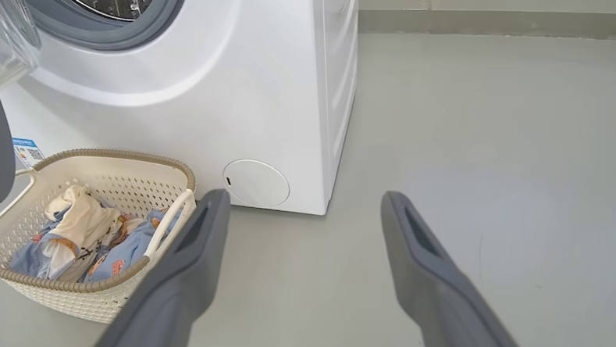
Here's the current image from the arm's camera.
Input: What's the distance from my viewpoint to the spot at pixel (271, 246)? Use meters. Roughly is fine.
Output: 0.59
Input: How far into the scene is the round cap at (256, 183), counting from the camera? Use meters. Roughly is fine.
Output: 0.57
Input: Between the spot at pixel (452, 163) and the cream-white cloth at (83, 221), which is further from where the shot was taken?
Output: spot at pixel (452, 163)
Input: In this picture, how far from the camera is the spot at pixel (19, 313)? Use meters. Roughly is fine.
Output: 0.54
Input: What is the Euclidean distance between the round cap at (256, 183) and the cream-white cloth at (83, 221)? Use meters. Roughly is fine.
Output: 0.25
Input: Is the gap between the camera and the spot at pixel (555, 177) smaller than 0.9 meters?
Output: Yes.
